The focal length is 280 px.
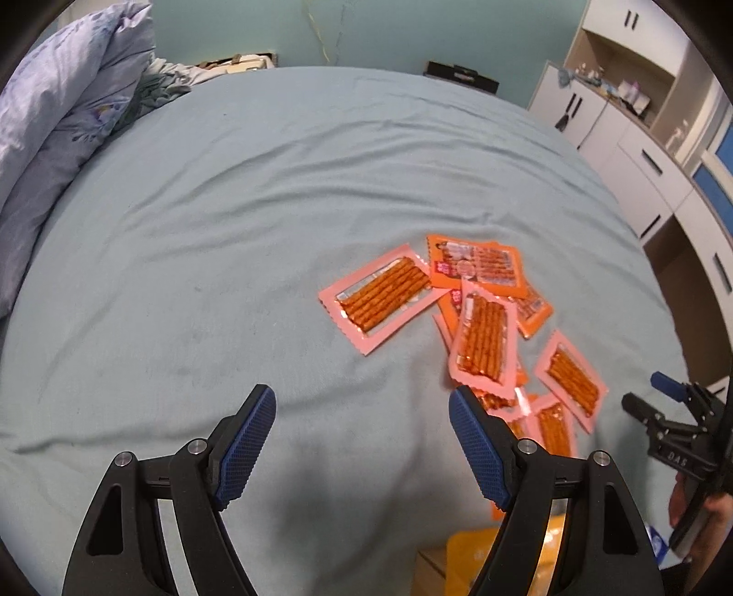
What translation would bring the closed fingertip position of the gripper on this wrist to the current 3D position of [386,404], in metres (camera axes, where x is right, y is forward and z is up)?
(0.017, 0.072, -0.033)

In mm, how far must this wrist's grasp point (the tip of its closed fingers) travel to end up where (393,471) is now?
96

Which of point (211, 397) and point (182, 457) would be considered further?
point (211, 397)

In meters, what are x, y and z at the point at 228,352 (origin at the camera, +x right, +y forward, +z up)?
(-0.106, 0.203, -0.031)

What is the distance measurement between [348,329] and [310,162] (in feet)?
0.755

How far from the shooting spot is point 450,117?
457 millimetres

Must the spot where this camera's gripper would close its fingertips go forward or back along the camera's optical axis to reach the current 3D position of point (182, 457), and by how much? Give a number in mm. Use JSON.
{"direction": "back", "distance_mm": 66}

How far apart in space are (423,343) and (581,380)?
18.8cm

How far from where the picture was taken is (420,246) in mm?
275

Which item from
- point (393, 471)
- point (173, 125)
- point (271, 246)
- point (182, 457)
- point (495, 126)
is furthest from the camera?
point (495, 126)

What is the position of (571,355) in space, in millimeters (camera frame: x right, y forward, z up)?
(225, 243, -46)

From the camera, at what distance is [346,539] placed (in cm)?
15.2

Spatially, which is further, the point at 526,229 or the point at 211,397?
the point at 526,229

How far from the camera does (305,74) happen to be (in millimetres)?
523

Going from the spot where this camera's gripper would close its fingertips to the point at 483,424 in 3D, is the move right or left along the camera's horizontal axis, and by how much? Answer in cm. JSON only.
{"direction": "right", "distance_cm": 4.0}

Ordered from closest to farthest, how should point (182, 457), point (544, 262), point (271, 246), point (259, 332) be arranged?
point (182, 457), point (259, 332), point (271, 246), point (544, 262)

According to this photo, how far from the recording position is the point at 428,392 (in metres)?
0.210

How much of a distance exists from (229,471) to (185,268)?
228mm

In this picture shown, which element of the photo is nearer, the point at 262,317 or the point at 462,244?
the point at 262,317

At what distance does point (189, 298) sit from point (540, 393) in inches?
13.07

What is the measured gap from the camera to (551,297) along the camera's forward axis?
27.3cm

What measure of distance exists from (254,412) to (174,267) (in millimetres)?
216

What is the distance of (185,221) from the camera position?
0.257 meters

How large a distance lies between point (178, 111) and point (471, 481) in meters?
0.792

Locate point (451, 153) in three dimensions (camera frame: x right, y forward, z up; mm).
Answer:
(136, 377, 247)

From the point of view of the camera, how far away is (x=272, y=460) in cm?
17.2

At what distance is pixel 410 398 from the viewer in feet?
0.677
